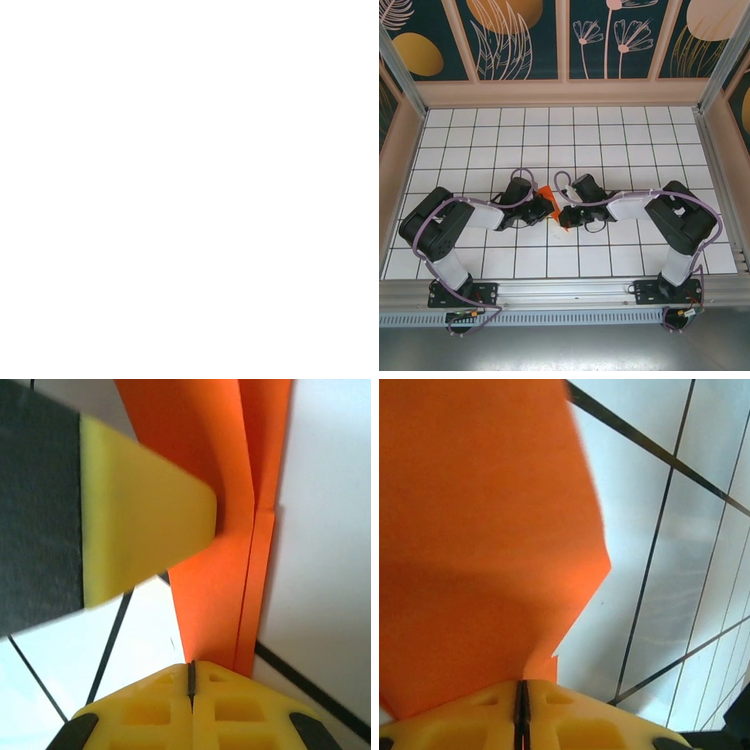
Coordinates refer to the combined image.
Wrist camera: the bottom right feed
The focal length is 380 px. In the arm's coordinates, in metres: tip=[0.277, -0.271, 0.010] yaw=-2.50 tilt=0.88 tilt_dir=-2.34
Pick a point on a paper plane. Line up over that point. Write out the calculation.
Paper plane: pixel (423, 499)
Spot straight below the gripper: (508, 688)
Error right in the image ≈ -0.022 m
Error up in the image ≈ 0.053 m
Image right, in the arm's axes = (cos(yaw), sin(yaw)) = (cos(-2.50), sin(-2.50)) = (-0.801, -0.598)
Image up, in the arm's axes = (-sin(yaw), cos(yaw)) = (0.598, -0.801)
Move = error right * image right + error up * image up = -0.022 * (-0.801, -0.598) + 0.053 * (0.598, -0.801) = (0.049, -0.029) m
Goal = tip + move = (0.277, -0.271) + (0.049, -0.029) = (0.326, -0.300) m
Length of the move = sqrt(0.049^2 + (-0.029)^2) = 0.057 m
Lined up already (within 0.02 m)? 0.057 >= 0.02, so no
